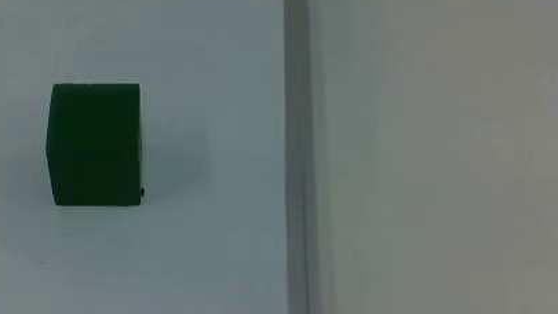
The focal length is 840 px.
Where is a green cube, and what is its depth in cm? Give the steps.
Location: (93, 143)
Endpoints: (93, 84), (93, 204)
Size in the image = 204 - 84 = 120 px
True size: about 6.6 cm
Distance = focal length * true size / size in the image = 840 * 6.6 / 120 = 46.2 cm
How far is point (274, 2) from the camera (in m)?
0.579
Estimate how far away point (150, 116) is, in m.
0.513
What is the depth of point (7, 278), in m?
0.441
